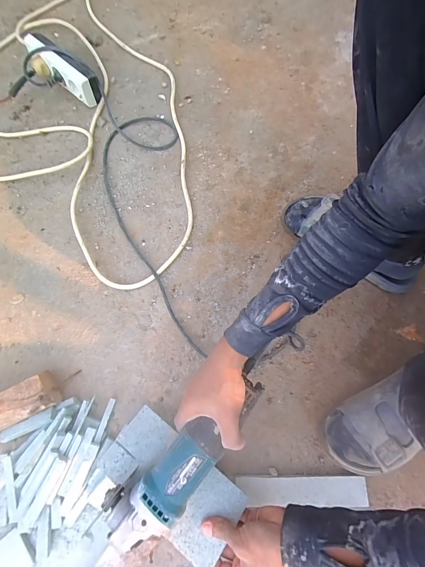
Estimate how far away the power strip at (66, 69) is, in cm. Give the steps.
Endpoints: (25, 35), (100, 99)
Real span ≈ 22.4 cm
Span in the image = √((100 - 25)² + (99 - 35)²) = 99 px
Focal length ≈ 270 px
Distance = focal length · real span / span in the image = 270 · 22.4 / 99 = 61.1 cm
